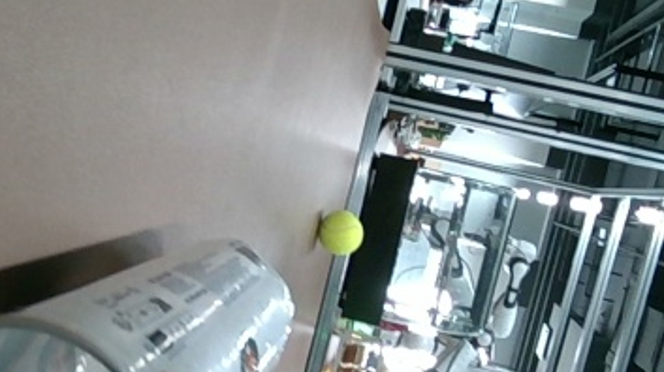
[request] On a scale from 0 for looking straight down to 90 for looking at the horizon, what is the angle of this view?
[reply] 84°
